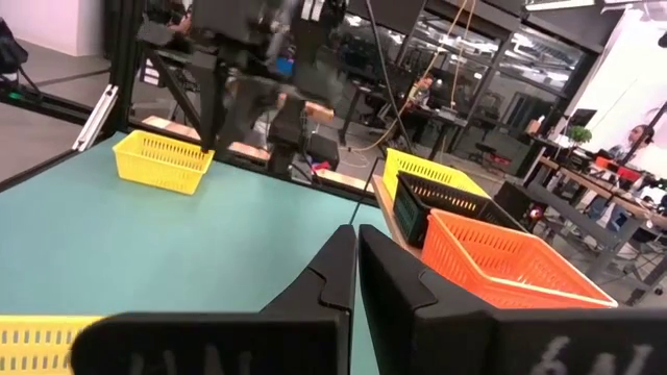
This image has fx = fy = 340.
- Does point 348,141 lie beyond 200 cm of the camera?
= yes
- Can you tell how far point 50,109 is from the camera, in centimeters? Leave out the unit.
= 67.6
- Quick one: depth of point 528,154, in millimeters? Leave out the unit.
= 3781
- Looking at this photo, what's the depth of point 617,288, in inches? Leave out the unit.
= 102.9
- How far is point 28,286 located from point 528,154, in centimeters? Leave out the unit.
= 427.9
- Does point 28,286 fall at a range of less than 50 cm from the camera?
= yes
